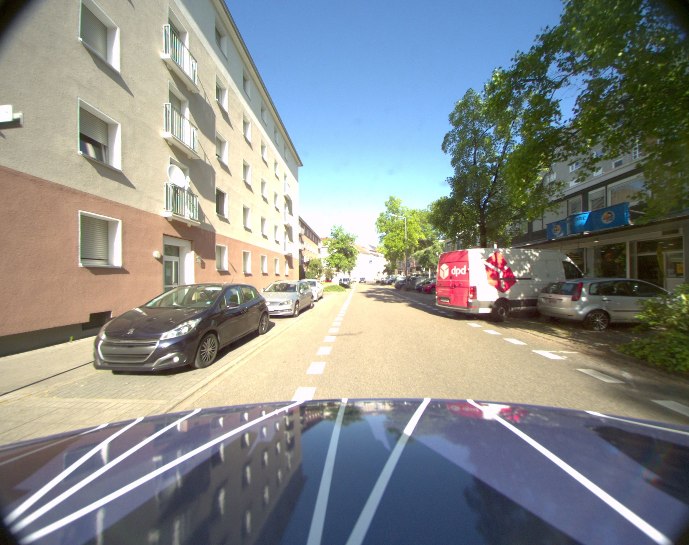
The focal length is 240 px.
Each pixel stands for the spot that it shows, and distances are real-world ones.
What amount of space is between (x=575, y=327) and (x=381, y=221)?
3211cm

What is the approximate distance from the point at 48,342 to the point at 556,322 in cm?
1329

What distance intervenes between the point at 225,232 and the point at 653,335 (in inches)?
596

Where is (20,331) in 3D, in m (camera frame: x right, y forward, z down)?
(-6.69, 5.02, 1.22)

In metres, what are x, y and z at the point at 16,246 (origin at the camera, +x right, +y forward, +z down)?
(-6.69, 5.00, -0.52)

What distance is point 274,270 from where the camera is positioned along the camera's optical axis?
2038 centimetres

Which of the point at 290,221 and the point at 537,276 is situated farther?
the point at 290,221

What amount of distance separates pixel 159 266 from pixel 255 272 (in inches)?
316

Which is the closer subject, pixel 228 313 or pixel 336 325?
pixel 228 313

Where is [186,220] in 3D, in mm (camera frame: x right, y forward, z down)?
(-6451, 9978, -2094)

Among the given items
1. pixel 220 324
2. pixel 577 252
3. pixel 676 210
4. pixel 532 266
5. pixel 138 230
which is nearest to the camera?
pixel 220 324

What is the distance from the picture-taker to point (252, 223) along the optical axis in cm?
1609

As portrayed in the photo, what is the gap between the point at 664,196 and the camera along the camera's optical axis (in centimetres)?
610

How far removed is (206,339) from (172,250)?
759cm

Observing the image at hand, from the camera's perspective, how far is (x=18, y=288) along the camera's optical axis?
5.03 metres

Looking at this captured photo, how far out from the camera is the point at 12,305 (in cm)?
483

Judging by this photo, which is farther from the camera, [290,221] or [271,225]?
[290,221]

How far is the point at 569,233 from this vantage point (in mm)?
13409

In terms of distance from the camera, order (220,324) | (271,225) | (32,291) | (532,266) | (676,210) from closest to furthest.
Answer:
(220,324) → (32,291) → (676,210) → (532,266) → (271,225)

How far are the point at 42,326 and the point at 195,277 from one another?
5.18m

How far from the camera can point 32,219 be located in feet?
17.2

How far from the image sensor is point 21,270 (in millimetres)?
5069

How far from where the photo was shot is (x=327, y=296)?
21.3 metres
